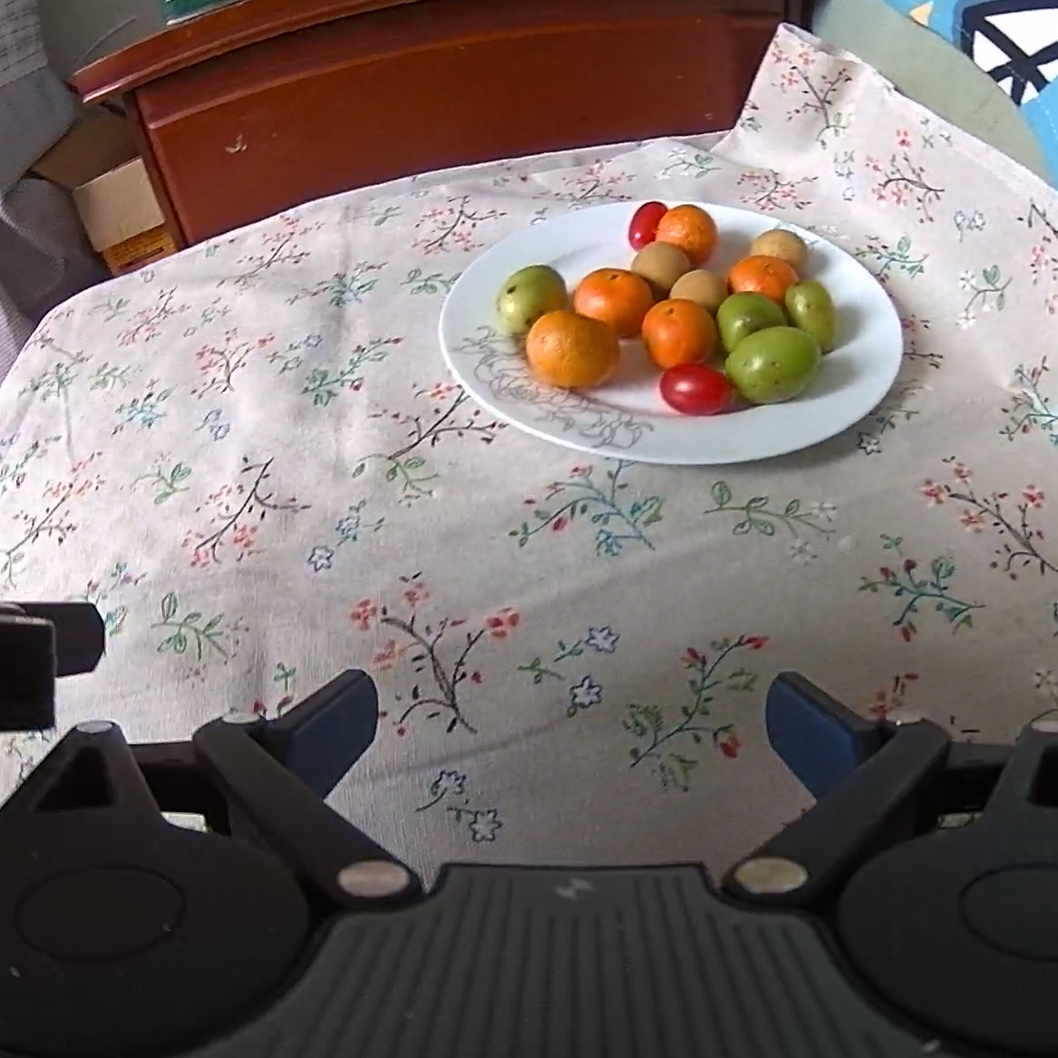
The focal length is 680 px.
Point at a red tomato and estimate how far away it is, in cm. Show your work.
Pixel: (694, 388)
Edge pixels: (660, 389), (731, 389)
Size in pixels = 731 - 660 = 71 px
Physical size ~ 2.6 cm
Depth = focal length * physical size / size in pixels = 680 * 2.6 / 71 = 24.9 cm
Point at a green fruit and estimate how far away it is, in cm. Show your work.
Pixel: (773, 363)
Edge pixels: (756, 333), (794, 396)
Size in pixels = sqrt((794 - 756)**2 + (396 - 333)**2) = 74 px
Physical size ~ 2.7 cm
Depth = focal length * physical size / size in pixels = 680 * 2.7 / 74 = 24.8 cm
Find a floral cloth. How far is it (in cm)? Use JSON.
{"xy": [235, 446], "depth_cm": 27.2}
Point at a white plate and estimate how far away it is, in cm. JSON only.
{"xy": [623, 417], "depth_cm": 24.8}
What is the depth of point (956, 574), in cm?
20.3
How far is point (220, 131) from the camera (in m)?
0.348
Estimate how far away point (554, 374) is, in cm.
25.2
